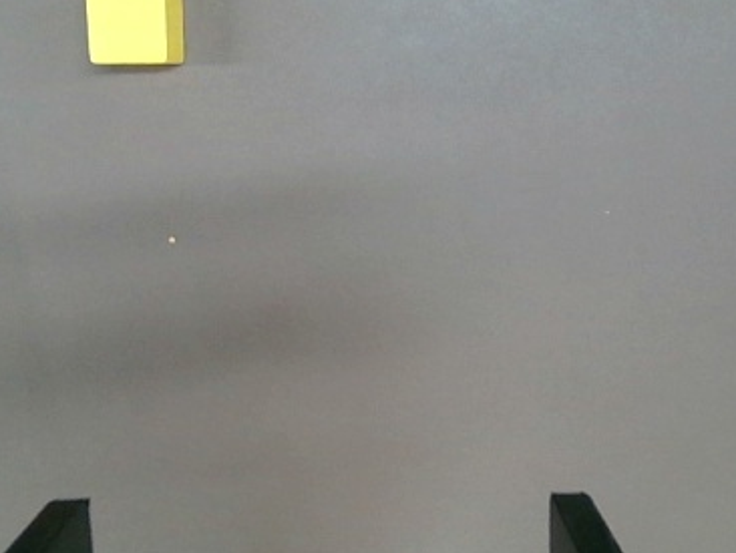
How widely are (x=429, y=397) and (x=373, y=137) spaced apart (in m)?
0.200

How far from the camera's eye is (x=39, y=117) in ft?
1.792

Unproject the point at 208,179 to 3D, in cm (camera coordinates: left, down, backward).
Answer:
(11.4, -7.0, -55.6)

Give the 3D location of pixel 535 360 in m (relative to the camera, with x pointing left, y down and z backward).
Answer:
(-0.126, 0.063, -0.587)

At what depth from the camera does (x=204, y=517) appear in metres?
0.624

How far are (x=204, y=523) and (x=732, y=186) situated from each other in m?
0.474

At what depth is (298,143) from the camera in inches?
21.57

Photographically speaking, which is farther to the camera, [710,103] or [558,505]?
[710,103]

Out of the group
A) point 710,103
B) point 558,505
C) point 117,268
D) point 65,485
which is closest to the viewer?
point 558,505

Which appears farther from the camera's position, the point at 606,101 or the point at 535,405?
the point at 535,405

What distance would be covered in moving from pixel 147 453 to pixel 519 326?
301mm

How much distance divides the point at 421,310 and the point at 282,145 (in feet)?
0.516

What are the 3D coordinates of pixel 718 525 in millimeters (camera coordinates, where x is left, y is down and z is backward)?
(-276, 196, -620)

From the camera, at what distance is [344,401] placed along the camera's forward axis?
1.959 ft

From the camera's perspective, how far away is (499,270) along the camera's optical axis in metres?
0.569

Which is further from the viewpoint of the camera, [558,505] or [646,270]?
[646,270]

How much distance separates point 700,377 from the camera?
588mm

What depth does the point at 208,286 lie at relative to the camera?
0.576 metres

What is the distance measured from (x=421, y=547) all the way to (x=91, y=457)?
0.877ft

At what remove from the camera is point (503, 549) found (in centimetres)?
62.8

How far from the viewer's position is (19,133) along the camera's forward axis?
0.549 meters

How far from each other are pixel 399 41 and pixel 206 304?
23.7cm

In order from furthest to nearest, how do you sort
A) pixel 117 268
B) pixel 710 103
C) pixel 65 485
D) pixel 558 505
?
pixel 65 485 → pixel 117 268 → pixel 710 103 → pixel 558 505
